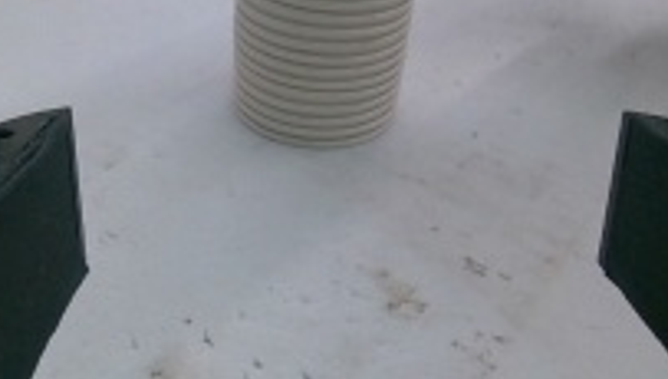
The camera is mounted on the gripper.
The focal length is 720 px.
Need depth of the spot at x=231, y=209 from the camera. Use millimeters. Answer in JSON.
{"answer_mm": 254}
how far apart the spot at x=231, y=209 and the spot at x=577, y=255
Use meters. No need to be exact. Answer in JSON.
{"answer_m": 0.12}
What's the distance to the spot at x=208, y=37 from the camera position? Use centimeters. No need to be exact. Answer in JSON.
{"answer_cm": 36}
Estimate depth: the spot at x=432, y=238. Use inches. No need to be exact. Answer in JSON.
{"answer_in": 10}
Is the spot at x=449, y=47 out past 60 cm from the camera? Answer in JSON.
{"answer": false}
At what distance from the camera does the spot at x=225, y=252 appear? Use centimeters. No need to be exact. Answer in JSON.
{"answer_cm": 24}
